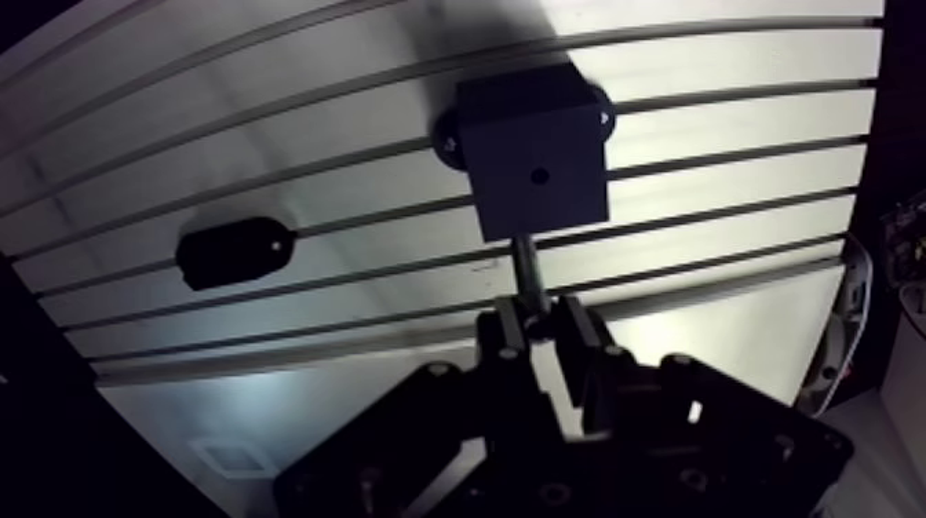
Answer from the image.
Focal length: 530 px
I need the width of the dark cube-shaped block. Give it in centimeters. Leave out the unit.
7.2
Compute the depth of the dark cube-shaped block in camera coordinates. Give it in centimeters. Leave out the unit.
26.4
